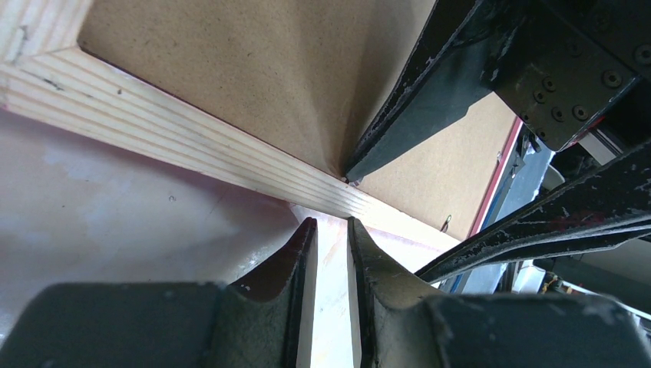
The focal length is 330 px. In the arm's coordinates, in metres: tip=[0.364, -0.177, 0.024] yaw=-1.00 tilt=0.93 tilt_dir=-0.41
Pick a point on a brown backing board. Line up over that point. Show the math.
Brown backing board: at (285, 65)
Where the gripper would land: (331, 227)
Gap right in the image ≈ -0.024 m
Gap up in the image ≈ 0.070 m
Image right, in the arm's axes = (cos(yaw), sin(yaw)) = (cos(-1.00), sin(-1.00)) = (0.540, -0.841)
Image up, in the arm's axes = (-sin(yaw), cos(yaw)) = (0.841, 0.540)
Move = gap right × image right + gap up × image up = -0.024 × (0.540, -0.841) + 0.070 × (0.841, 0.540) = (0.046, 0.058) m
Target = tip + move = (0.364, -0.177) + (0.046, 0.058) = (0.410, -0.119) m
Distance to move = √(0.046² + 0.058²) = 0.074 m
Lined up before moving (within 0.02 m)? 0.074 ≥ 0.02, so no
